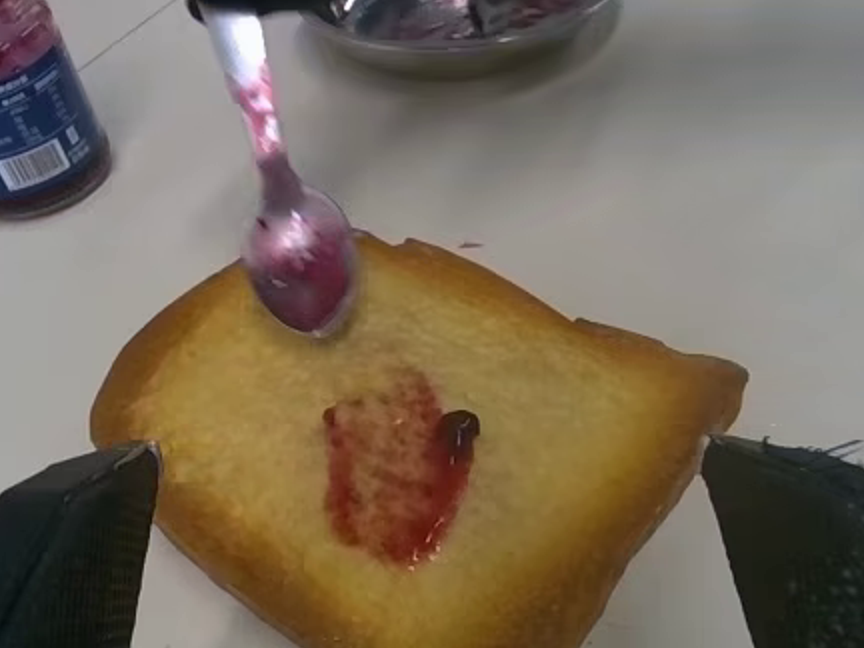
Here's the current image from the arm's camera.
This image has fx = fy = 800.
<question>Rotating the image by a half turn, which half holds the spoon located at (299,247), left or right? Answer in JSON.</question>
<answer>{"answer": "right"}</answer>
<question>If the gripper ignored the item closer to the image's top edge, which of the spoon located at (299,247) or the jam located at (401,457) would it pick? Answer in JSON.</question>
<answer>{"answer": "the jam"}</answer>
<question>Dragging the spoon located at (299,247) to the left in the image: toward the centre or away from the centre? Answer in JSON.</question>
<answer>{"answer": "away from the centre"}</answer>
